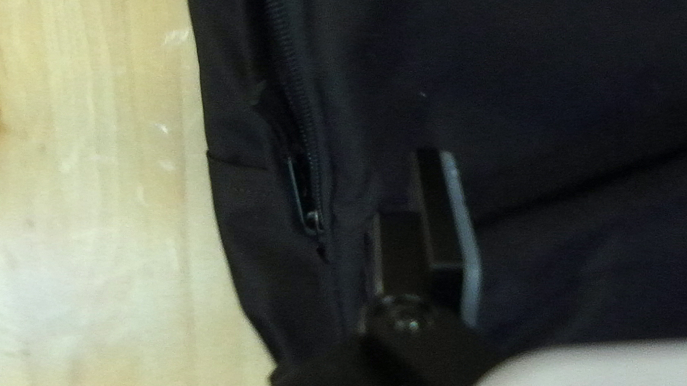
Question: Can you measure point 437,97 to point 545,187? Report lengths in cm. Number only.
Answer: 7.4

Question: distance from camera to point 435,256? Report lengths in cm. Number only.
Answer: 12.5

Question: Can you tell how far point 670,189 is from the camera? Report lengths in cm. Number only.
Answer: 35.0

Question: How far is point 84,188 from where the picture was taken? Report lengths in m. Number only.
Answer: 0.357

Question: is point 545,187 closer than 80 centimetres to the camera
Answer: yes

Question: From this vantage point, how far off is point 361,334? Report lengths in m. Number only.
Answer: 0.116

